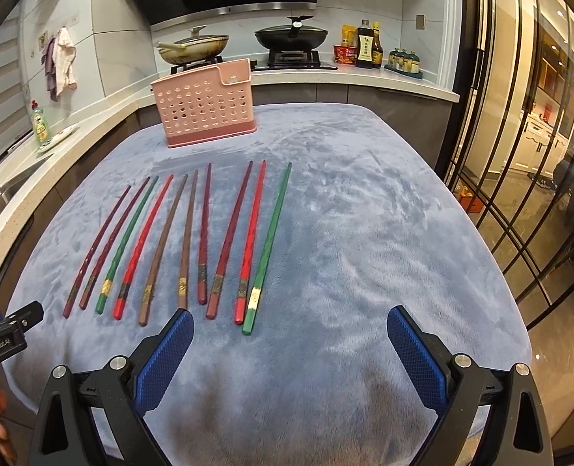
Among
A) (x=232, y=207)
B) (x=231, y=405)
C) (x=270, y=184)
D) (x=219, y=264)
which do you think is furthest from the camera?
(x=270, y=184)

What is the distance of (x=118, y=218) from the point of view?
0.929ft

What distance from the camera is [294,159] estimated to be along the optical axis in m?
0.348

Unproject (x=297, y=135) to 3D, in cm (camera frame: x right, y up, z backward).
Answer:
(1.9, 17.5, -41.4)

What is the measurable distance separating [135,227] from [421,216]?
0.346 m

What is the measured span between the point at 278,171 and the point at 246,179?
0.152 feet

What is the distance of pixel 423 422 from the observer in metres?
0.109

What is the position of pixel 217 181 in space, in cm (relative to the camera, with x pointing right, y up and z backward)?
(-9.4, 7.0, -31.8)

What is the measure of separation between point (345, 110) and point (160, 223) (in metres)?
0.489

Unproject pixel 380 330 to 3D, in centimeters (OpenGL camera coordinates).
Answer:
(7.0, -7.3, -16.5)

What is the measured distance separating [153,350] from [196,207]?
0.230 metres

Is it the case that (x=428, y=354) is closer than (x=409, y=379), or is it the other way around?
(x=428, y=354)

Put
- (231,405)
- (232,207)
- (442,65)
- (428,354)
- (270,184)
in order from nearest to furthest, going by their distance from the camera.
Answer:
1. (428,354)
2. (231,405)
3. (232,207)
4. (270,184)
5. (442,65)

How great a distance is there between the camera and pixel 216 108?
395 millimetres

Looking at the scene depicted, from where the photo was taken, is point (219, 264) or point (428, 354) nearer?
point (428, 354)

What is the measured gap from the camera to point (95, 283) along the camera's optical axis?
0.207 metres

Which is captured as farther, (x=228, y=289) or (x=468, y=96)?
(x=468, y=96)

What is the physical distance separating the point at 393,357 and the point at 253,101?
874 millimetres

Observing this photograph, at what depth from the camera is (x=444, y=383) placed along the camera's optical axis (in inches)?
2.19

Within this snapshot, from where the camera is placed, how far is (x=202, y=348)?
16.2 cm

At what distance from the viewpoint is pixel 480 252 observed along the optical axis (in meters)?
0.210

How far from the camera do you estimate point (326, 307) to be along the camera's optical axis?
0.598ft

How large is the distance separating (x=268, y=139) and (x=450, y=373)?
0.419 meters
